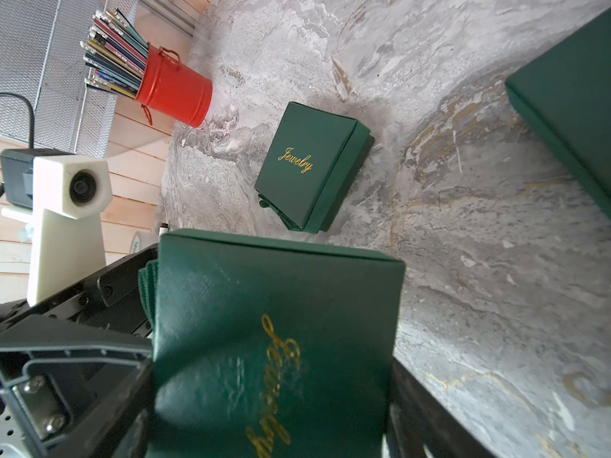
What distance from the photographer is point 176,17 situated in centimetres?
59.3

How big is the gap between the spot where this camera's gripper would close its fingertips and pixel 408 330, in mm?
114

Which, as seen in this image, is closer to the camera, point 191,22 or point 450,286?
point 450,286

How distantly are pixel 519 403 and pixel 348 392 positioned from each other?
0.365ft

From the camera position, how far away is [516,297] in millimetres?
147

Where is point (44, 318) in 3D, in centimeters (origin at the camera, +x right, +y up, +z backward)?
(-11.8, -3.8, -10.1)

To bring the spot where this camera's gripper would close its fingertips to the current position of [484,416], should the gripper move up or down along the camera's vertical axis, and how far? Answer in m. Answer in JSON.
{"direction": "down", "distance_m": 0.041}

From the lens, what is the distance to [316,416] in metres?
0.081

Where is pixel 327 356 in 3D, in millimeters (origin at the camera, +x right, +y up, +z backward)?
(6, -37, -82)

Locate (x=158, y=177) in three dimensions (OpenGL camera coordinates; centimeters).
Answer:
(-40.1, 13.2, -64.6)

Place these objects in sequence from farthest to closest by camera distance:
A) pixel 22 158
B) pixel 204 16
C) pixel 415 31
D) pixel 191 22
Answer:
pixel 191 22 → pixel 204 16 → pixel 415 31 → pixel 22 158

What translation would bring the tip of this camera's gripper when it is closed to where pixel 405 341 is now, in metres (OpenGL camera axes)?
(0.076, -0.018, -0.083)

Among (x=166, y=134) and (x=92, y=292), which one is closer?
(x=92, y=292)

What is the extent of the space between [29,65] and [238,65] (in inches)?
14.46

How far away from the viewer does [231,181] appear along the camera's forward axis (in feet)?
1.181

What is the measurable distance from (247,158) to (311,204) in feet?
0.589

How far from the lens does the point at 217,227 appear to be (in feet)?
1.204

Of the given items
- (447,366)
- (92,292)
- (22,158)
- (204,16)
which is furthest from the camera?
(204,16)

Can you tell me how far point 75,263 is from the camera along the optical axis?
137 millimetres

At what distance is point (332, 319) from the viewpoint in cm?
8.3

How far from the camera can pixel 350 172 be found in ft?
0.696

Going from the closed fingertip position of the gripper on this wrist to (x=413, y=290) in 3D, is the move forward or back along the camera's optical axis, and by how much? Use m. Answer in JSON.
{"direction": "forward", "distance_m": 0.085}

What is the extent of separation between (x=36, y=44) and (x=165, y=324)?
2.007ft

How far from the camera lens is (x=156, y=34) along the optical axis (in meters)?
0.574

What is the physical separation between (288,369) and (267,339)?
0.011 meters

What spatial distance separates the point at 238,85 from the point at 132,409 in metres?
0.419

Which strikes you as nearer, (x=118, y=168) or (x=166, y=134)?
(x=118, y=168)
